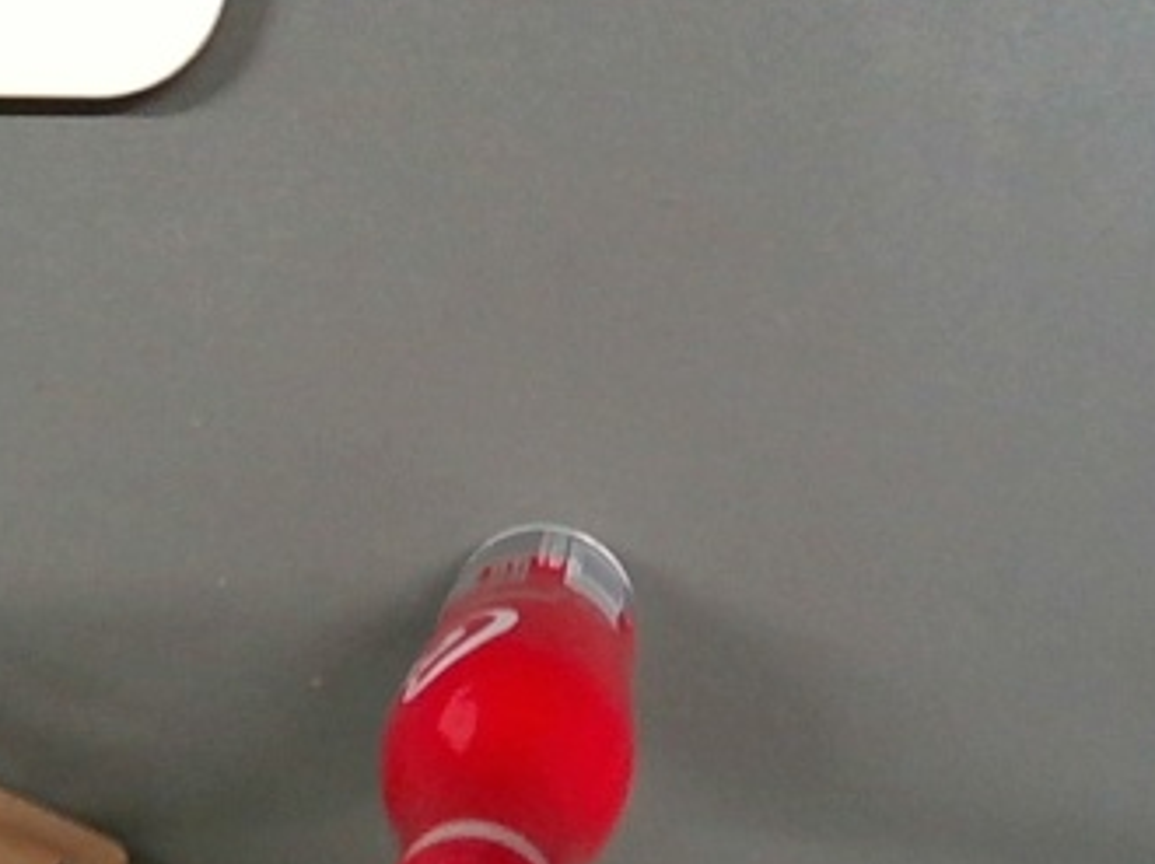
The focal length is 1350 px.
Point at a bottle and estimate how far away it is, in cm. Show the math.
Location: (512, 718)
Endpoints: (381, 779), (626, 788)
Size in the image = √((626 − 381)² + (788 − 779)²) = 245 px
Real size ≈ 4.8 cm
Depth = focal length × real size / size in the image = 1350 × 4.8 / 245 = 26.4 cm
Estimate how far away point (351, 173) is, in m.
0.35
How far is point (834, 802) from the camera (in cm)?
39.1
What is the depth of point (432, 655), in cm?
29.5
